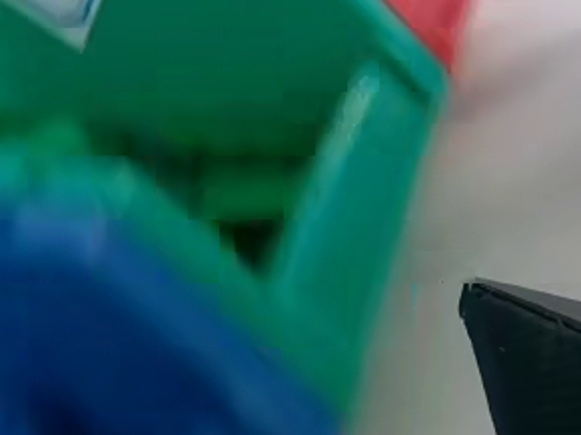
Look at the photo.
**Question:** Is pixel (36, 124) nearer to the point the photo was taken from than pixel (396, 178)?
**Answer:** no

**Question:** distance camera pixel (528, 104)
**Answer:** It's 10.6 inches away.

**Question:** Of pixel (550, 408) and pixel (278, 350), is the latter farther from the camera?
**Answer:** yes

**Question:** What's the camera depth reading for pixel (300, 366)?
**Answer:** Maybe 5.6 inches.

**Question:** Estimate the real-world distance between pixel (308, 328) and pixel (528, 104).
**Answer:** Close to 6.0 inches.

